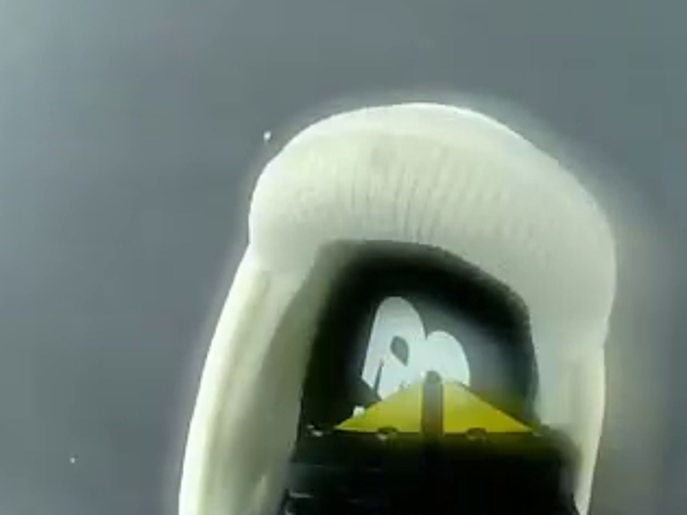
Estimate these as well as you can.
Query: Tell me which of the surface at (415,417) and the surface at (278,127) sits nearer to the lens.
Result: surface at (415,417)
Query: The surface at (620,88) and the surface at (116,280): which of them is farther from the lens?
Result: surface at (116,280)
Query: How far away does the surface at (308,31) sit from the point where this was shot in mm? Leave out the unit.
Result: 167
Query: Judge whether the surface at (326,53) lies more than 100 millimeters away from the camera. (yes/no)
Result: Yes.
